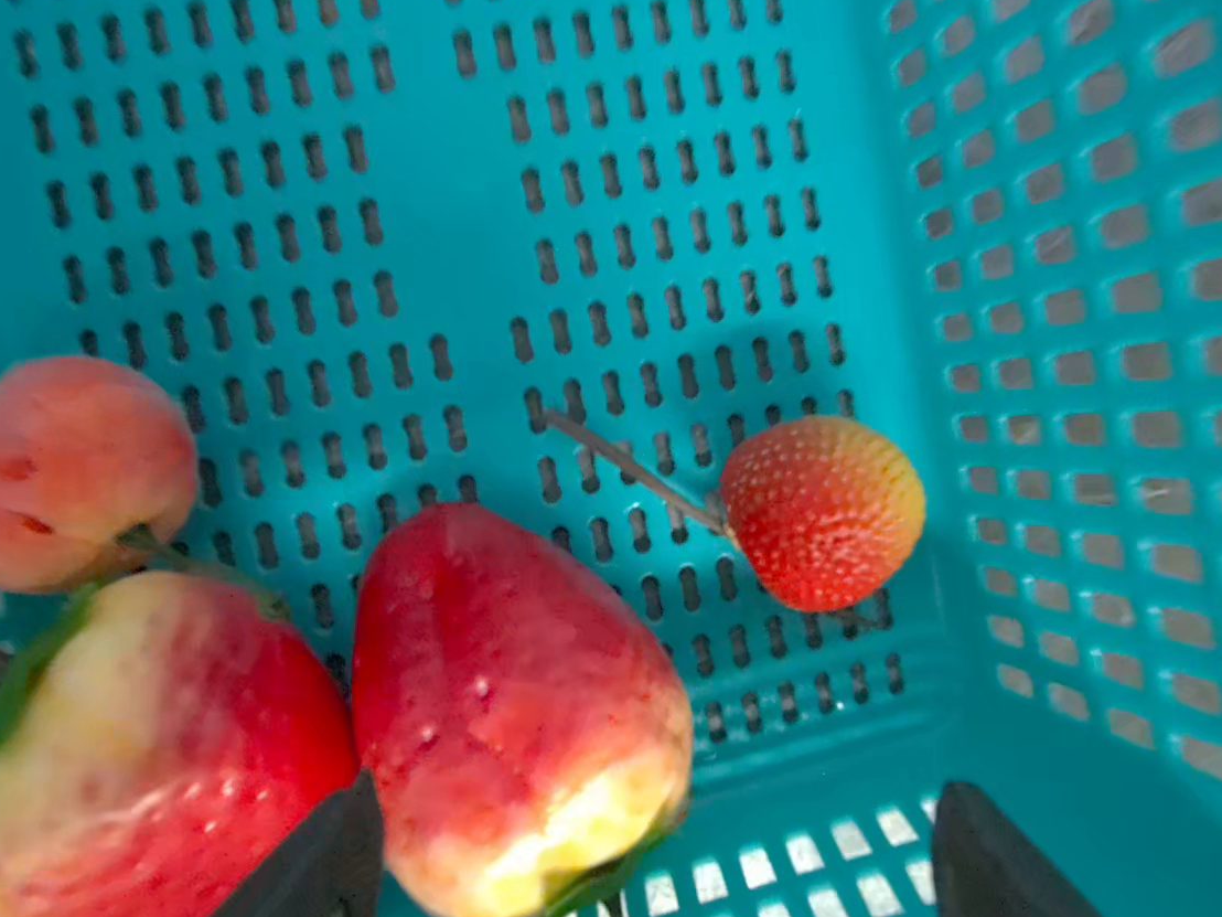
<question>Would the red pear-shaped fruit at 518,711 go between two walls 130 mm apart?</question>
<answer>yes</answer>
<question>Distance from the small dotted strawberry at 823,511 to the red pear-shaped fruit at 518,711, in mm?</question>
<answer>65 mm</answer>
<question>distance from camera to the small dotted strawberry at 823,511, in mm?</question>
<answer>141 mm</answer>
